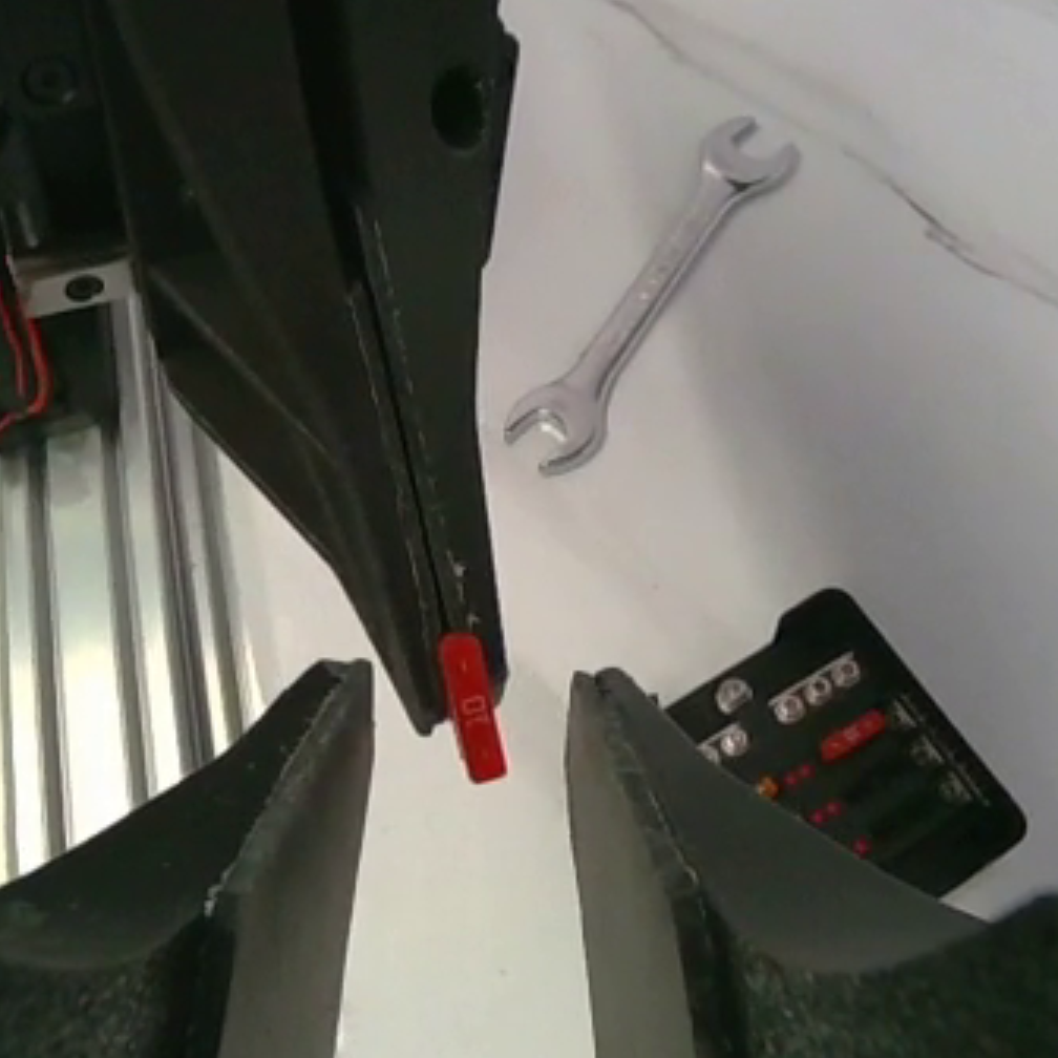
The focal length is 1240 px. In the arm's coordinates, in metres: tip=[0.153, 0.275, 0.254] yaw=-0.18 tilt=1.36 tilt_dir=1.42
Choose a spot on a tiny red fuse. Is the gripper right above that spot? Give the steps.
Tiny red fuse: pixel (464, 659)
Where the gripper would land: (465, 737)
Error right in the image ≈ 0.000 m
Error up in the image ≈ 0.010 m
Image right, in the arm's axes = (cos(yaw), sin(yaw)) = (cos(-0.18), sin(-0.18)) = (0.984, -0.179)
Image up, in the arm's axes = (-sin(yaw), cos(yaw)) = (0.179, 0.984)
Move = error right * image right + error up * image up = 0.000 * (0.984, -0.179) + 0.010 * (0.179, 0.984) = (0.002, 0.010) m
New position = tip + move = (0.153, 0.275) + (0.002, 0.010) = (0.155, 0.285) m
Distance to move = sqrt(0.002^2 + 0.010^2) = 0.010 m
Lined up (within 0.02 m)? 0.010 < 0.02, so yes
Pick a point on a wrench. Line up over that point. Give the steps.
Wrench: pixel (568, 407)
Where the gripper would land: (465, 737)
Error right in the image ≈ 0.002 m
Error up in the image ≈ 0.194 m
Image right, in the arm's axes = (cos(yaw), sin(yaw)) = (cos(-0.18), sin(-0.18)) = (0.984, -0.179)
Image up, in the arm's axes = (-sin(yaw), cos(yaw)) = (0.179, 0.984)
Move = error right * image right + error up * image up = 0.002 * (0.984, -0.179) + 0.194 * (0.179, 0.984) = (0.037, 0.191) m
New position = tip + move = (0.153, 0.275) + (0.037, 0.191) = (0.190, 0.466) m
Distance to move = sqrt(0.037^2 + 0.191^2) = 0.195 m
Lined up before moving (within 0.02 m)? 0.195 >= 0.02, so no
